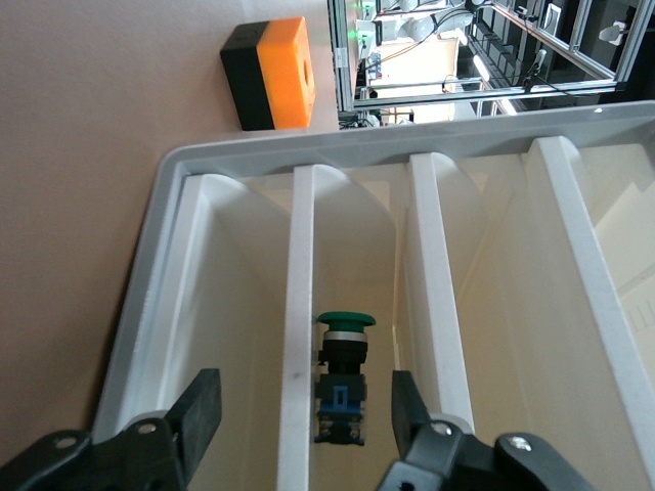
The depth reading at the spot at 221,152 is 23 cm.
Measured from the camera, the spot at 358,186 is 25 cm away.
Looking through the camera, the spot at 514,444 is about 10 cm away.
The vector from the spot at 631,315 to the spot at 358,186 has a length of 19 cm.
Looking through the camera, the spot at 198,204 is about 23 cm away.
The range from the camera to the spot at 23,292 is 14 cm.
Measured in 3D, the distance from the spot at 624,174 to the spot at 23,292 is 31 cm.
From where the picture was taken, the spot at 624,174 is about 23 cm away.
